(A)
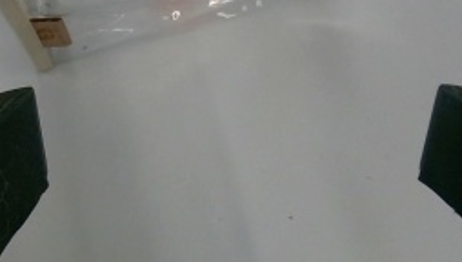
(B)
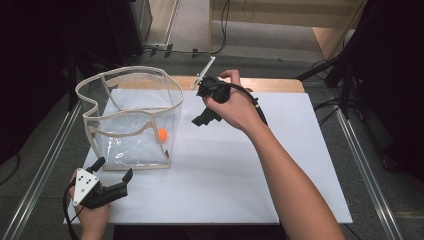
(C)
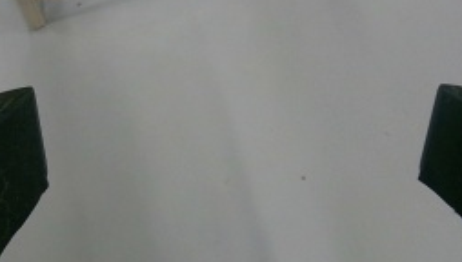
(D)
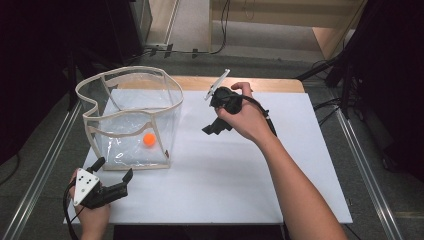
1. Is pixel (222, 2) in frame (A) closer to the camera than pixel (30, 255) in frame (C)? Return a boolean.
False
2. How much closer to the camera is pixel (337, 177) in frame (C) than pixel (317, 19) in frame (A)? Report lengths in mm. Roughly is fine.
38 mm.
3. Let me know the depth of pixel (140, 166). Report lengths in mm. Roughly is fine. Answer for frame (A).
Roughly 262 mm.
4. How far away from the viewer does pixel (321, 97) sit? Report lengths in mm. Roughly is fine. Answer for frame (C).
Roughly 252 mm.
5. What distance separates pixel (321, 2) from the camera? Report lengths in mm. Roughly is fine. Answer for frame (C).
Roughly 262 mm.
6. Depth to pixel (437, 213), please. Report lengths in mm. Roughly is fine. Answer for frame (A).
Roughly 275 mm.
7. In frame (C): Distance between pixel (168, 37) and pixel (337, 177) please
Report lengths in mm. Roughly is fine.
Roughly 137 mm.
